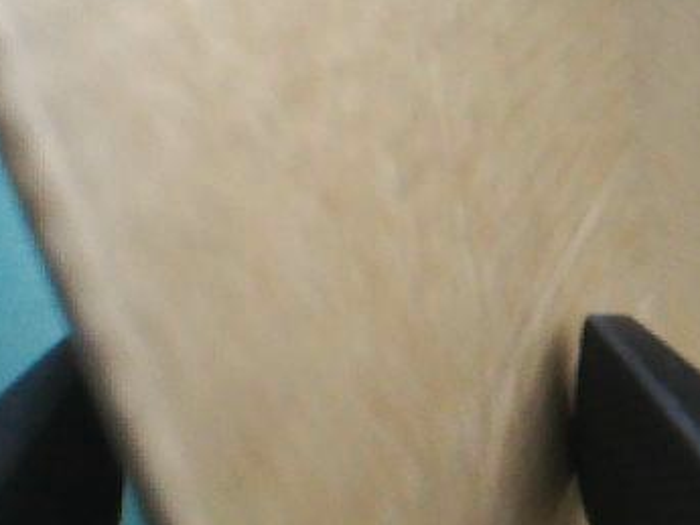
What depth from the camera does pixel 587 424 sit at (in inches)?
4.61

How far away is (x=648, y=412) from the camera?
0.10 meters

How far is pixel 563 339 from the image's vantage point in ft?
0.45

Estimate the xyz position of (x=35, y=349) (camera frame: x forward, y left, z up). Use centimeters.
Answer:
(36.6, 11.3, -3.1)

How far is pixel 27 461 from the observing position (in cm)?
9.1

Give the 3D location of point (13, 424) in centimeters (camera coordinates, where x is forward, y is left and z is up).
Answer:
(9.5, 3.1, -1.5)

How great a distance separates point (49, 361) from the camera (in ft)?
0.35

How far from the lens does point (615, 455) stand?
0.11 metres

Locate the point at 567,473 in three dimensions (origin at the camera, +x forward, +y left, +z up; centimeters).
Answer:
(13.3, -2.8, -2.6)

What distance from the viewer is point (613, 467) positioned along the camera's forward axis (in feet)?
0.36

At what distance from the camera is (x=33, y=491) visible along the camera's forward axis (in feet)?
0.30

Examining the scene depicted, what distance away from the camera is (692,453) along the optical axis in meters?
0.09
